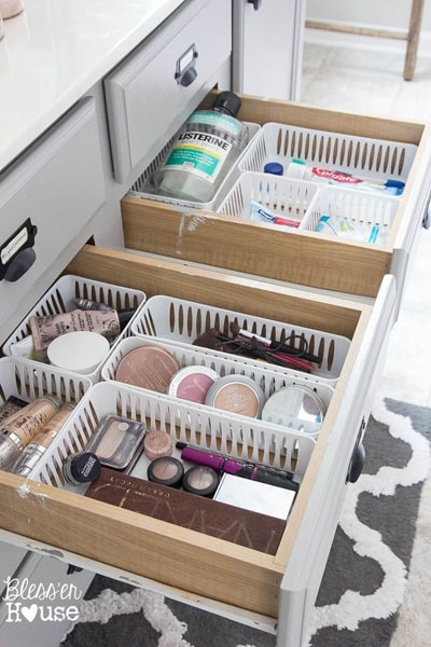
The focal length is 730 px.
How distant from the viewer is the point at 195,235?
3.55 ft

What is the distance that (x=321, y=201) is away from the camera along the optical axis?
1204 millimetres

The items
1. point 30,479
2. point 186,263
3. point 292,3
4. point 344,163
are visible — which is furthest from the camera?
point 292,3

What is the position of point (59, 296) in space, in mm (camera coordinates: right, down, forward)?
(-223, -39, 1053)

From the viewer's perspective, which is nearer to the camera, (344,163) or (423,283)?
(344,163)

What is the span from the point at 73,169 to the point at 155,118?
236mm

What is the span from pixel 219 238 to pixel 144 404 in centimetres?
29

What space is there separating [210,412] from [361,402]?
17cm

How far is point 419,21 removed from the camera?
2537mm

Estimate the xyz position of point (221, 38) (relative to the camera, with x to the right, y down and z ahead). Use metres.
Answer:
(0.01, -0.50, 1.30)

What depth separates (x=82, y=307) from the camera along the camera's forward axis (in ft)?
3.40

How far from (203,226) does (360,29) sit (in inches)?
77.1

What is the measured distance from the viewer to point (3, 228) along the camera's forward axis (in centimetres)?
77

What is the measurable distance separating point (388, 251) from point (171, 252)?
1.07ft

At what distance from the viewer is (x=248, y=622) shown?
0.71m

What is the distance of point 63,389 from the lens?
3.14 feet

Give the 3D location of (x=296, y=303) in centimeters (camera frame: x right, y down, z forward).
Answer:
(11, -3, 97)

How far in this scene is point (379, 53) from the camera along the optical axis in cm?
283

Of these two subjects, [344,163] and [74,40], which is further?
[344,163]

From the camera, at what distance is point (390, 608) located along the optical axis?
1182mm

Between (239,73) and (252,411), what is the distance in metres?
0.81

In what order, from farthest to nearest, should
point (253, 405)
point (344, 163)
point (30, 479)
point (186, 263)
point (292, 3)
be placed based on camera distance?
1. point (292, 3)
2. point (344, 163)
3. point (186, 263)
4. point (253, 405)
5. point (30, 479)

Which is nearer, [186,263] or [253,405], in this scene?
[253,405]
